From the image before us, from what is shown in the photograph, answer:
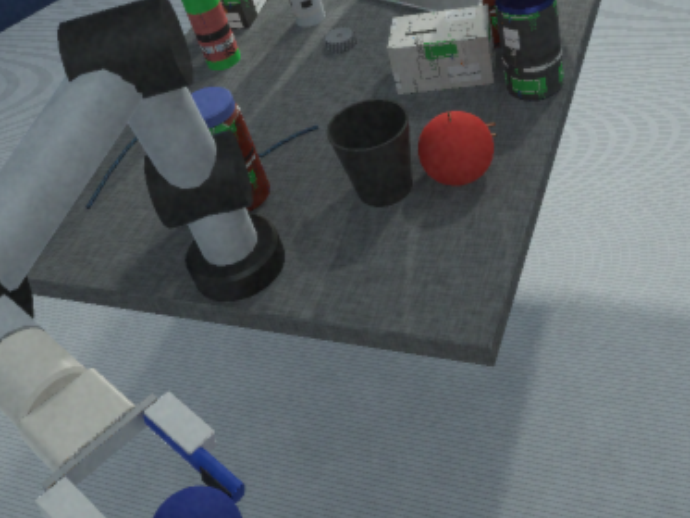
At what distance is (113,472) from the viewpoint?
1.94 metres

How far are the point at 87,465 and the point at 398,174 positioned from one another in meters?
0.44

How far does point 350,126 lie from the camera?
2.958 ft

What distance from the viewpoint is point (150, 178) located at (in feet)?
2.53

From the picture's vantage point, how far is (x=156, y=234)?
3.160 ft

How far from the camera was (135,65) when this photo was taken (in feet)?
2.08

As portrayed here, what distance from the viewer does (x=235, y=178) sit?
0.77m

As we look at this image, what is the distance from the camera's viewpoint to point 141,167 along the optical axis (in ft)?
3.48

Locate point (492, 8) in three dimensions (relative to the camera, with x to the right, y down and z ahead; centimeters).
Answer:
(18.1, -30.7, 101.9)

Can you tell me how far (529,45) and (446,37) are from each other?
111 millimetres

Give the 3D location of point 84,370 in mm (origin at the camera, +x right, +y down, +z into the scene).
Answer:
(-176, 74, 589)

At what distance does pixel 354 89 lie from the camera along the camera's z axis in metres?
1.07
